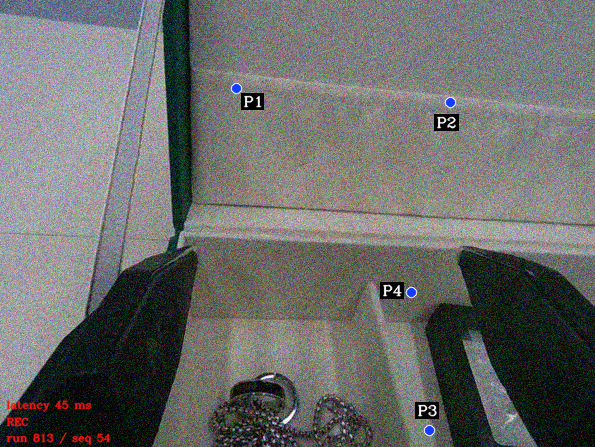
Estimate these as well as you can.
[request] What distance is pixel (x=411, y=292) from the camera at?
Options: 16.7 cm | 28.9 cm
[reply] 16.7 cm
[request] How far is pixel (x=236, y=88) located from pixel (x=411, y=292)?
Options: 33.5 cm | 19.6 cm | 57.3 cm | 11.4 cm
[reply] 11.4 cm
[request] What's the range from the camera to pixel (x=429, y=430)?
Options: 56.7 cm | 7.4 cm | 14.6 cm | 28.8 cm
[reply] 14.6 cm
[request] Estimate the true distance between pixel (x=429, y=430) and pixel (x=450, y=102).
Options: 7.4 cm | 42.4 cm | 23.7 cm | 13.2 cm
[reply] 13.2 cm
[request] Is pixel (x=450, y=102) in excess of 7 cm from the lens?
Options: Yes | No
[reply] Yes
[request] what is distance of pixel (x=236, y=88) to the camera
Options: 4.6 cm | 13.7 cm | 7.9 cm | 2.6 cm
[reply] 13.7 cm
